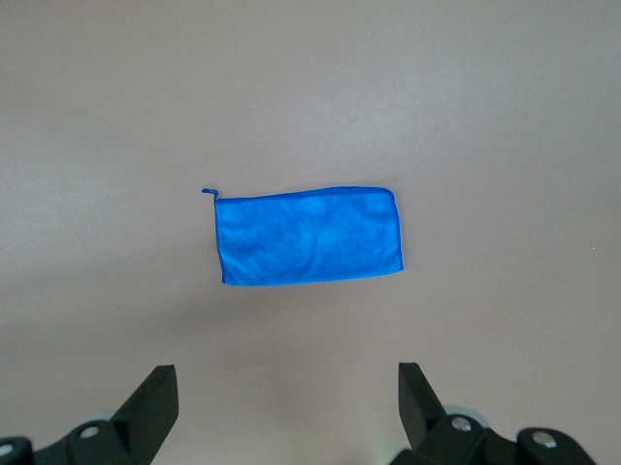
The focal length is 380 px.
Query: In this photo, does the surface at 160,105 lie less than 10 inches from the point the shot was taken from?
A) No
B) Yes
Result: A) No
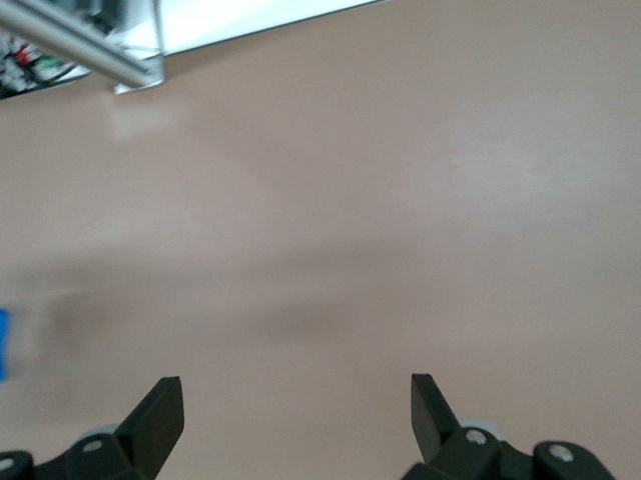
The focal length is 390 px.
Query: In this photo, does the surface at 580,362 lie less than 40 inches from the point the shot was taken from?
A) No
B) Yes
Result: B) Yes
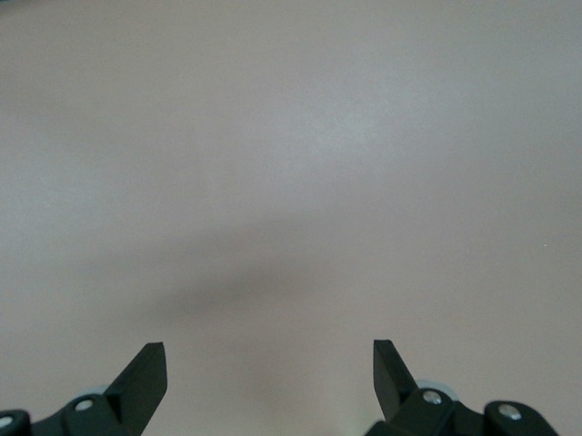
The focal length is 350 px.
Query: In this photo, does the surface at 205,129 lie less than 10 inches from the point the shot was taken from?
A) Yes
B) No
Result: B) No
